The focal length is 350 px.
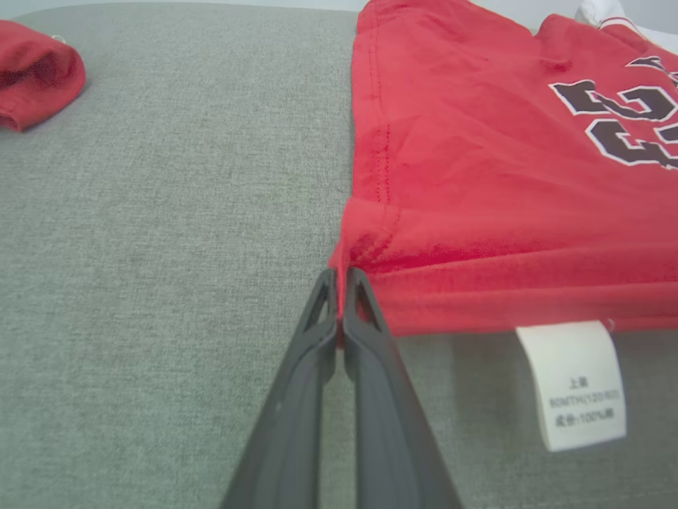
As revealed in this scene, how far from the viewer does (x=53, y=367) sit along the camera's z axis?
0.12 m

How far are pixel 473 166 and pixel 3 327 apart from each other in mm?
222

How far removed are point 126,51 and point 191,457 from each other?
0.28 m

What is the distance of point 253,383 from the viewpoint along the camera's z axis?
12.4 cm

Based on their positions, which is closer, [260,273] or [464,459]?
[464,459]

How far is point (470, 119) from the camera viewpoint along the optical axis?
206mm

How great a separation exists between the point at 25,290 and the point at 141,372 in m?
0.06

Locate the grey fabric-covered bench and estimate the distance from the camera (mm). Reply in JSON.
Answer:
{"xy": [131, 283], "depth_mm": 138}

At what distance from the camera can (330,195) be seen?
16.8cm

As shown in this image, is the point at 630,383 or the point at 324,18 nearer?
the point at 630,383

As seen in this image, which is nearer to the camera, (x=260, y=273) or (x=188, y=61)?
(x=260, y=273)

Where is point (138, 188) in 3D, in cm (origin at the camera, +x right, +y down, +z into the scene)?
(-9.7, -3.2, 16.3)

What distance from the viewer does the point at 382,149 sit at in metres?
0.18

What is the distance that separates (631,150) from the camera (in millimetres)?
202

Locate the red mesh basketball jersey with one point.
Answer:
(519, 177)

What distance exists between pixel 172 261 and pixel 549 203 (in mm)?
171

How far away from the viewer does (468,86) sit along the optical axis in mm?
228

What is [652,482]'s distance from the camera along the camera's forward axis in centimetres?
11.8

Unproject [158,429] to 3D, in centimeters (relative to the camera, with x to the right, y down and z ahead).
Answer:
(-6.4, 6.2, 11.6)
